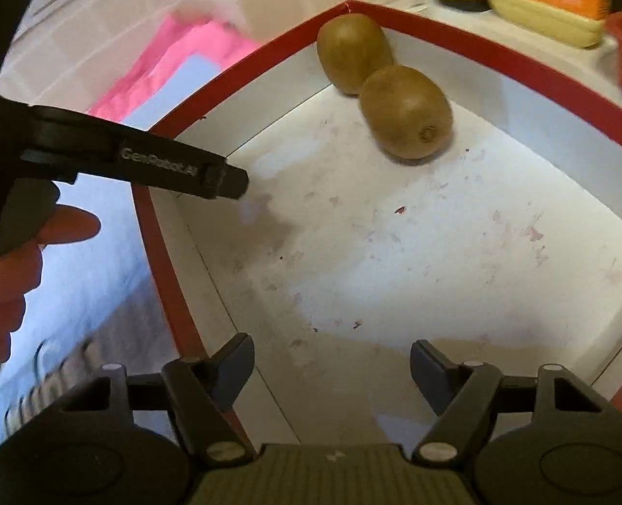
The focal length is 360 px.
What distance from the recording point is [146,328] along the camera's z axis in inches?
9.01

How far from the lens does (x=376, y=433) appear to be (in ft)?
0.50

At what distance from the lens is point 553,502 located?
0.04 meters

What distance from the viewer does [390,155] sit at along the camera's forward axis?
23.0 cm

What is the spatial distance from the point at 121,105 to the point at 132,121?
5.4 centimetres

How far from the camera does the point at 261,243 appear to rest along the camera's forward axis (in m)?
0.23

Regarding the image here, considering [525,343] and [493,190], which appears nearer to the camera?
[525,343]

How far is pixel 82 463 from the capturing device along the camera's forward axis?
0.149 feet

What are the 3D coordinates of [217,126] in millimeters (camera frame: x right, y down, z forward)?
(-77, -101, 275)

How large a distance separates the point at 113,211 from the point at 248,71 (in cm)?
19.0

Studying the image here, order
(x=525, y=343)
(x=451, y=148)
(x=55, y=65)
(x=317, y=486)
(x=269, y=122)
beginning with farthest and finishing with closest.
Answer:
1. (x=55, y=65)
2. (x=269, y=122)
3. (x=451, y=148)
4. (x=525, y=343)
5. (x=317, y=486)

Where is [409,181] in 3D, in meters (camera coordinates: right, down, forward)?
(0.059, -0.043, 0.212)

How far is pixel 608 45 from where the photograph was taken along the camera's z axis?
247mm

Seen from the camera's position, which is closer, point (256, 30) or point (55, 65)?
point (256, 30)

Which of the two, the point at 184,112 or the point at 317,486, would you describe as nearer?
the point at 317,486

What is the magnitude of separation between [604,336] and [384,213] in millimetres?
140

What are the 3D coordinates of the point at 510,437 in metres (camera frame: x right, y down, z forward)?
(0.036, 0.035, 0.053)

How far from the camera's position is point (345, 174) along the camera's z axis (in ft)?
0.78

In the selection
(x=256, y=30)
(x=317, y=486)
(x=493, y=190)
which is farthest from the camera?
(x=256, y=30)

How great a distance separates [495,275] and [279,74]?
8.89 inches

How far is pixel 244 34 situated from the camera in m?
0.34

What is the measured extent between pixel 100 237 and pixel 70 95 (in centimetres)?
31.0

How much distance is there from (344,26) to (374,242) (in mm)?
161
